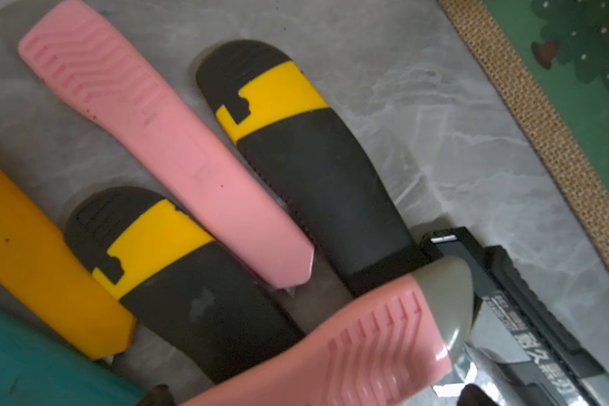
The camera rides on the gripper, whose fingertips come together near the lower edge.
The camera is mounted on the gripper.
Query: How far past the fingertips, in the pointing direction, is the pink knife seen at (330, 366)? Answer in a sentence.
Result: The forward offset of the pink knife seen at (330, 366) from the gripper's fingertips along the gripper's pointing direction is 1.5 centimeters.
